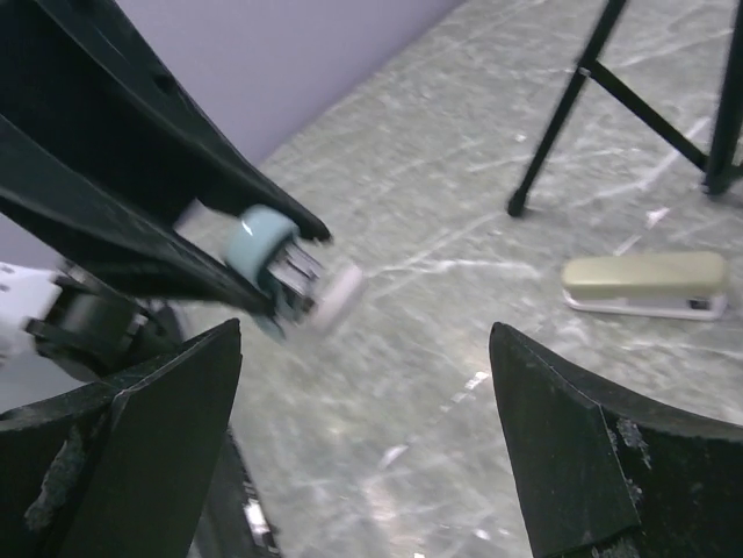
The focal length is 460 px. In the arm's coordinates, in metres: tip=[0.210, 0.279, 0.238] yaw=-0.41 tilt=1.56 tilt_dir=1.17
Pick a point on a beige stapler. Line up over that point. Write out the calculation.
Beige stapler: pixel (682, 285)
Where the gripper would land: (509, 497)
Offset right in the image: about 0.143 m
Offset up in the image: about 0.108 m
Image right, in the arm's axes = (cos(yaw), sin(yaw)) = (cos(-0.41), sin(-0.41)) = (0.917, -0.399)
Image up, in the arm's axes = (-sin(yaw), cos(yaw)) = (0.399, 0.917)
Move = offset right * image right + offset up * image up = 0.143 * (0.917, -0.399) + 0.108 * (0.399, 0.917) = (0.174, 0.042) m
New position = tip + move = (0.210, 0.279) + (0.174, 0.042) = (0.384, 0.321) m
Length of the move = sqrt(0.174^2 + 0.042^2) = 0.179 m
Already lined up (within 0.02 m)? 0.179 >= 0.02, so no
